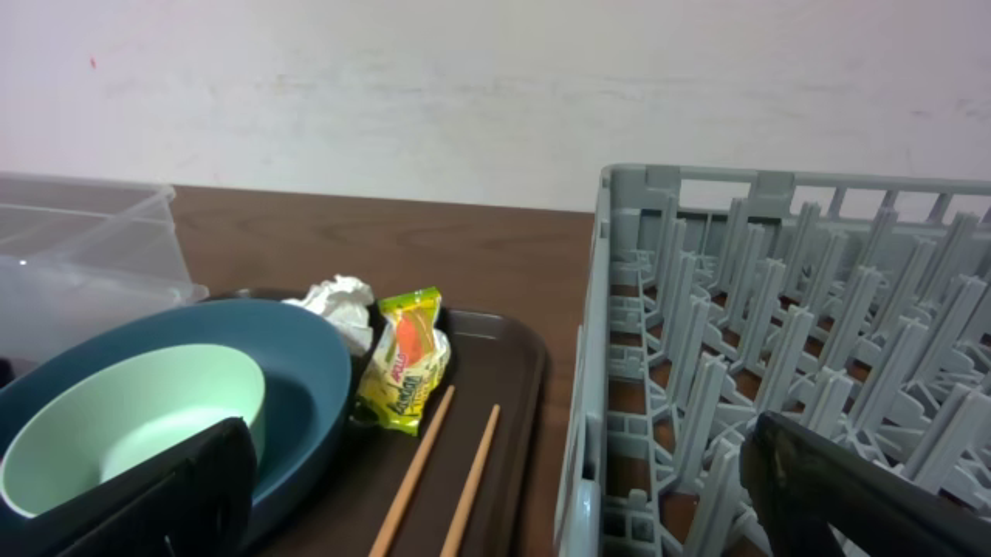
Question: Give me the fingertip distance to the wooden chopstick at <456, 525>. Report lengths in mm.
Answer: 184mm

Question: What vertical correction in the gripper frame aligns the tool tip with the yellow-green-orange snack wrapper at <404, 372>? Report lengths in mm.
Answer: 136mm down

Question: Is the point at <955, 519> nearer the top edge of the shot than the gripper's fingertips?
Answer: no

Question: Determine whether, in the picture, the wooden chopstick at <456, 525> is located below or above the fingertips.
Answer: below

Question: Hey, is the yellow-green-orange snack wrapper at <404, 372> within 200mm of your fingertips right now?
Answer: no

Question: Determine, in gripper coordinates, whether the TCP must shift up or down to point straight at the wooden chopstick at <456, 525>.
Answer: down

